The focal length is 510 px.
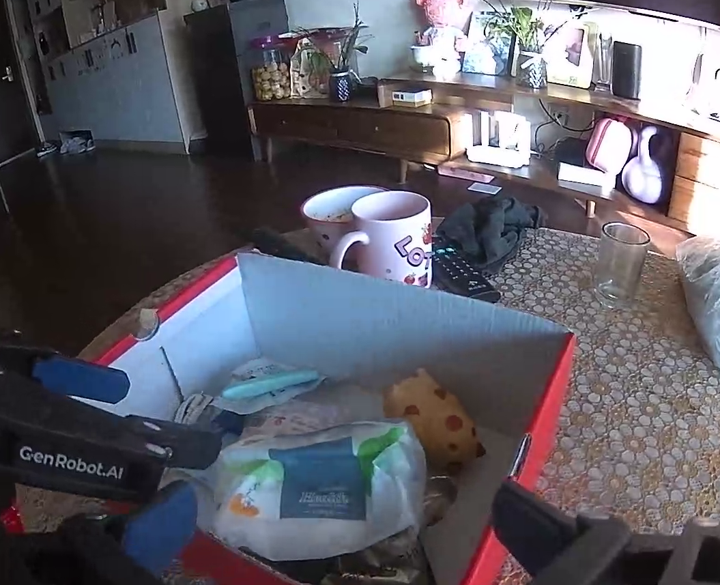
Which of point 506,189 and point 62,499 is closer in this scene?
point 62,499

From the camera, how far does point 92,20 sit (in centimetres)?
345.6

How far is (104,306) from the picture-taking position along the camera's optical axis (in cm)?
171.0

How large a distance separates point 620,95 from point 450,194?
0.820 meters

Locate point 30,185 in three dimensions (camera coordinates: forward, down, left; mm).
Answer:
(3501, -984, 2674)

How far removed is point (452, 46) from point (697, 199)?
1.174 m

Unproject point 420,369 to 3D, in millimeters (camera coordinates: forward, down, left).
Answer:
(365, 55, -44)

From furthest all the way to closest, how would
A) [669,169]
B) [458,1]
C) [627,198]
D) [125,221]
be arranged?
[125,221], [458,1], [627,198], [669,169]

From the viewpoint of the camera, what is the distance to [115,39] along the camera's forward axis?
300.4 centimetres

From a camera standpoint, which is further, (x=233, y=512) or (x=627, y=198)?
(x=627, y=198)

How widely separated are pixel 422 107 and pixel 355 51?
56.8cm

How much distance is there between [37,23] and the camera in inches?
147.44

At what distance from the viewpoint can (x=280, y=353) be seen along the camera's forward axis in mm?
460

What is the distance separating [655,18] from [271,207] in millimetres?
1751

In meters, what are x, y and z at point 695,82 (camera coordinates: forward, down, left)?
(1.434, -0.810, -1.197)

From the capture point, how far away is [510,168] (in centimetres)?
188.7

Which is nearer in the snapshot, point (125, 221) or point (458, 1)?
point (458, 1)

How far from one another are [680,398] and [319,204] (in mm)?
477

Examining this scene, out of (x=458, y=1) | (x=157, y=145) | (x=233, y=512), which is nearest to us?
(x=233, y=512)

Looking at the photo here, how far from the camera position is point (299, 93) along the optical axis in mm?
2393

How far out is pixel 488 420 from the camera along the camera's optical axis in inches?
14.54

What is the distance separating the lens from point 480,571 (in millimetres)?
189

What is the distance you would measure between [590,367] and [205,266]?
488 millimetres
